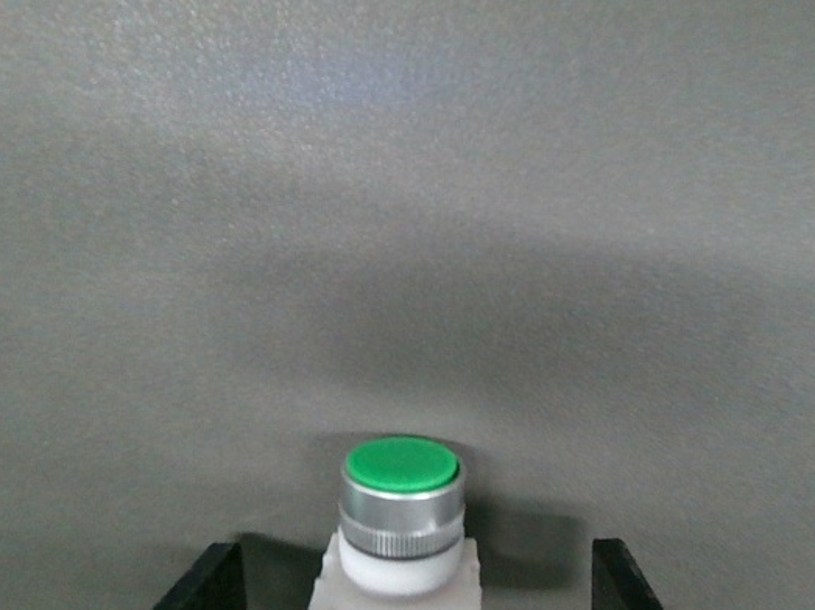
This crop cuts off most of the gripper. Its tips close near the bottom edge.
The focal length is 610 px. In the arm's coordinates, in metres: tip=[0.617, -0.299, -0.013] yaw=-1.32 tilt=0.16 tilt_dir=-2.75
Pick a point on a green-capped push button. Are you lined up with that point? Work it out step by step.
Green-capped push button: at (398, 573)
Spot straight below the gripper: (420, 581)
Gap right in the image ≈ -0.002 m
Gap up in the image ≈ 0.025 m
Image right, in the arm's axes = (cos(yaw), sin(yaw)) = (cos(-1.32), sin(-1.32)) = (0.248, -0.969)
Image up, in the arm's axes = (-sin(yaw), cos(yaw)) = (0.969, 0.248)
Move = gap right * image right + gap up * image up = -0.002 * (0.248, -0.969) + 0.025 * (0.969, 0.248) = (0.024, 0.008) m
Goal = tip + move = (0.617, -0.299) + (0.024, 0.008) = (0.641, -0.291) m
Length of the move = sqrt(0.024^2 + 0.008^2) = 0.025 m
Lined up (within 0.02 m)? 0.025 >= 0.02, so no
